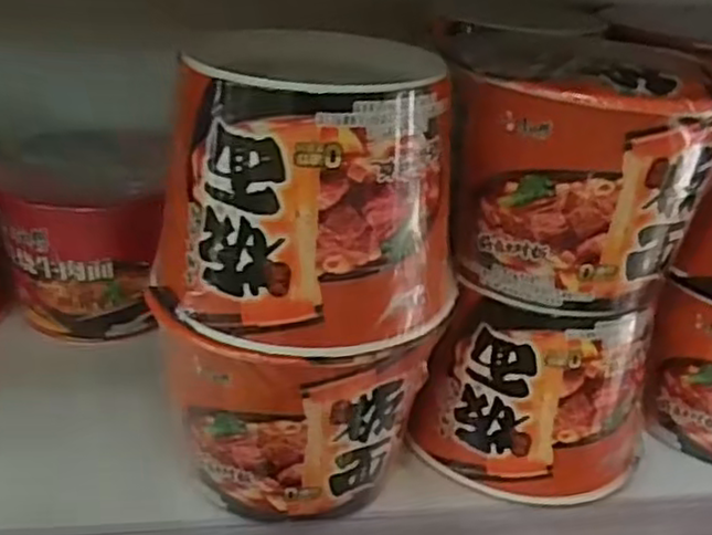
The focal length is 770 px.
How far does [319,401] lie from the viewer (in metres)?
0.335

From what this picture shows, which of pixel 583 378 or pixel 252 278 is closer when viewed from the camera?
pixel 252 278

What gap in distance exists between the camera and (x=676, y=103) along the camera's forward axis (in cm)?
31.4

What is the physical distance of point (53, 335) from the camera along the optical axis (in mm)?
497

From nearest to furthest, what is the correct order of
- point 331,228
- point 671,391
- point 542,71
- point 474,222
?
1. point 331,228
2. point 542,71
3. point 474,222
4. point 671,391

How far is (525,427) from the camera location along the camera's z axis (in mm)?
395

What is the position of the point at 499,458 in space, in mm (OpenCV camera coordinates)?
(76, 100, 405)

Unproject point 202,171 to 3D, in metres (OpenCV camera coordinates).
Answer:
(-0.061, -0.038, 0.306)

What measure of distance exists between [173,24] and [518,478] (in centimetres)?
37.0

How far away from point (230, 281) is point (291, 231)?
3.6 centimetres

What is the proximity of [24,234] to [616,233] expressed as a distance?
1.100 feet

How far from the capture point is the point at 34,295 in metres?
0.488

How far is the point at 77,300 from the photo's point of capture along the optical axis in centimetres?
48.1

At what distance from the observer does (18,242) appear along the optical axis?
465 millimetres

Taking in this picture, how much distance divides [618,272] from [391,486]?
16.6 centimetres

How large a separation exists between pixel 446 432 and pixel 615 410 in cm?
8.9

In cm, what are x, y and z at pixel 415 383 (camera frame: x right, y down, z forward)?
(2.8, 5.5, 36.7)

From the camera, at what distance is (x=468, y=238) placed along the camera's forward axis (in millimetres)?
384

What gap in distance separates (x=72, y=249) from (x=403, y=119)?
0.833 feet

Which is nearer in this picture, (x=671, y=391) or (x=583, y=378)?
(x=583, y=378)

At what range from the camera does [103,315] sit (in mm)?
492

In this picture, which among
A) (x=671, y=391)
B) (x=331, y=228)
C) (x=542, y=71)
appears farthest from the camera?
(x=671, y=391)

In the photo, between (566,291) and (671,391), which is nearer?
(566,291)
